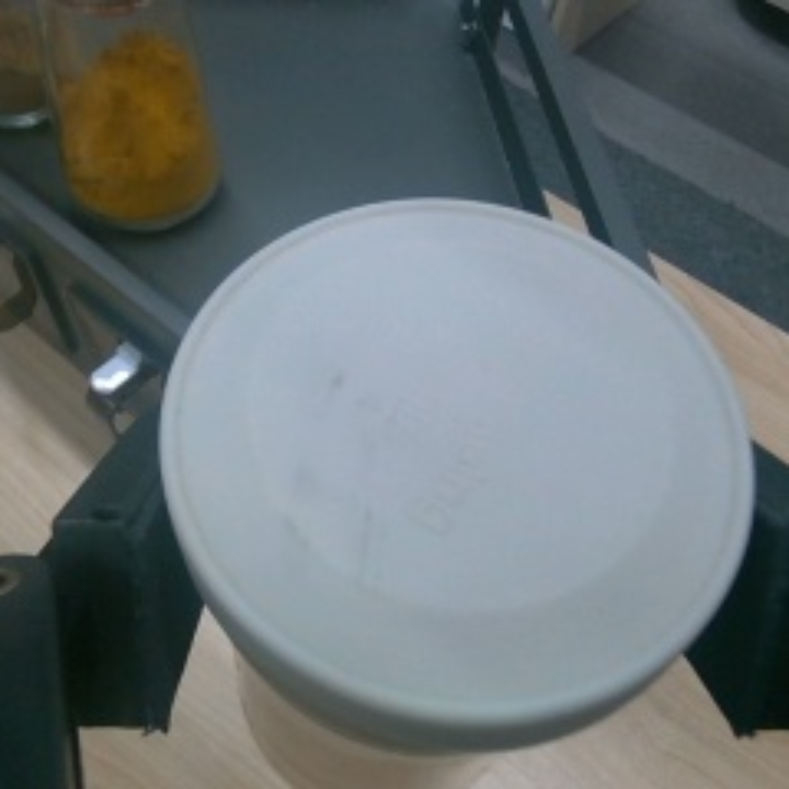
Would a person carrying the jar at pixel (139, 146) over to the white lid at pixel (458, 442) have to move it toward the right or the left side of the photo?

right

Down or up: in the picture, where is the jar at pixel (139, 146) compared with the white lid at pixel (458, 442)?

up

Which way, closer to the camera or farther from it, must the jar at pixel (139, 146) be carried to arrive at the white lid at pixel (458, 442)?

closer

Check this for me: is the white lid at pixel (458, 442) wider than 3 in? Yes or no?

no

